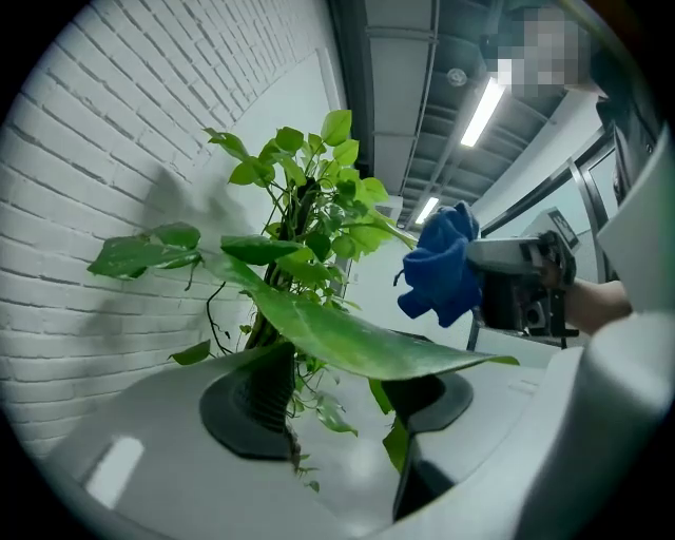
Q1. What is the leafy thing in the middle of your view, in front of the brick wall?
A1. A green plant

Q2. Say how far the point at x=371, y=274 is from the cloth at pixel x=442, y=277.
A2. 4.08 meters

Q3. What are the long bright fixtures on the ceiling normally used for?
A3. Lighting the room

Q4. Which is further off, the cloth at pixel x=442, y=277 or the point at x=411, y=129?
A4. the point at x=411, y=129

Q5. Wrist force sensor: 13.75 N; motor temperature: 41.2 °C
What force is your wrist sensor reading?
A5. My wrist force sensor is reading 13.75 N.

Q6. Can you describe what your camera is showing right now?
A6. A fisheye view shows a leafy green plant beside a white brick wall, with dark gripper fingers in front and a person on the right whose arm reaches toward a handheld device with something blue and crumpled at its end.

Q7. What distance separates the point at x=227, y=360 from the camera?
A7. 0.06 meters

